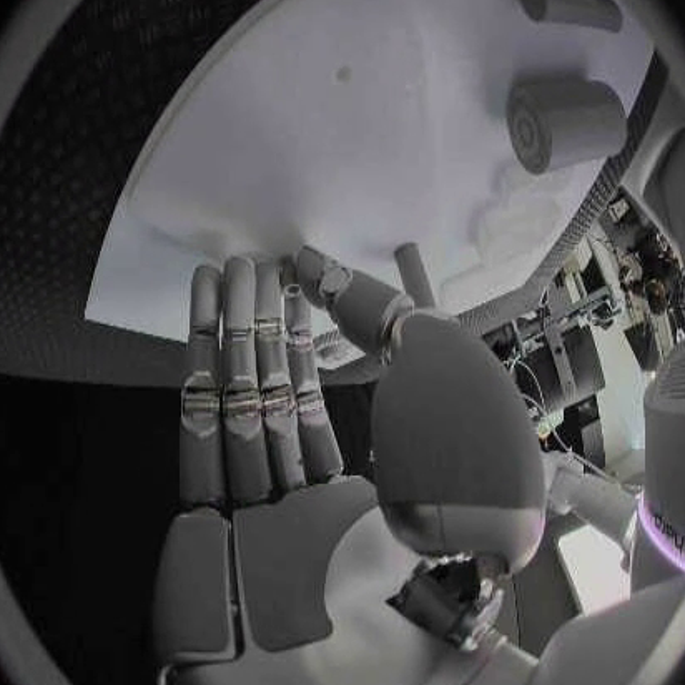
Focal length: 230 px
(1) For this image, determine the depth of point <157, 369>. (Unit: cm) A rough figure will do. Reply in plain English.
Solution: The estimated depth of point <157, 369> from the camera is 21 cm.
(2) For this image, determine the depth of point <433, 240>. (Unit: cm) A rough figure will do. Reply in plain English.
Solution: The estimated depth of point <433, 240> from the camera is 15 cm.
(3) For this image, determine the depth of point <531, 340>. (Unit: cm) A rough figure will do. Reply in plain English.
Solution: The estimated depth of point <531, 340> from the camera is 102 cm.
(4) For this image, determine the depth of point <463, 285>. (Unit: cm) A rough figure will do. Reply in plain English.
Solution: The estimated depth of point <463, 285> from the camera is 23 cm.
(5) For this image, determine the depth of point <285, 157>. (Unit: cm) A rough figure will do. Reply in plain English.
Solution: The estimated depth of point <285, 157> from the camera is 7 cm.
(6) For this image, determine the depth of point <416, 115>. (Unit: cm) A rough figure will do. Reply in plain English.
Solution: The estimated depth of point <416, 115> from the camera is 7 cm.
